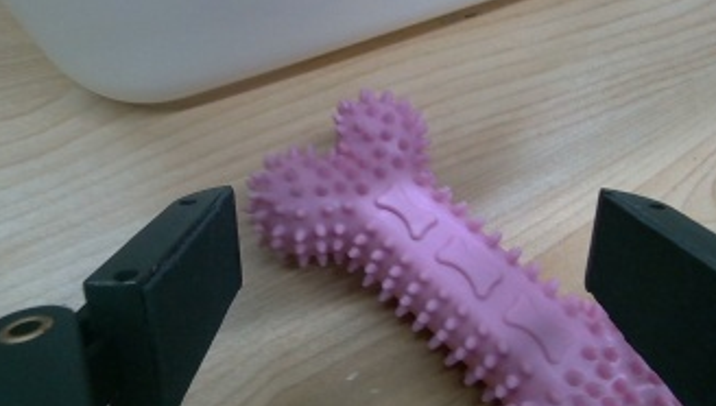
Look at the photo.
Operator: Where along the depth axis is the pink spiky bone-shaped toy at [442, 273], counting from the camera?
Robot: 12.3 centimeters
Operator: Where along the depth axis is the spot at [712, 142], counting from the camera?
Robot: 17.1 centimeters
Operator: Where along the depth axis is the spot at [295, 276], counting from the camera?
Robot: 14.2 centimeters
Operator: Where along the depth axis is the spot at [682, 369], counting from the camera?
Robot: 7.2 centimeters
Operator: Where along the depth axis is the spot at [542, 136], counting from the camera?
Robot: 16.8 centimeters
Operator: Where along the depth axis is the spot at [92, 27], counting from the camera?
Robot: 12.4 centimeters
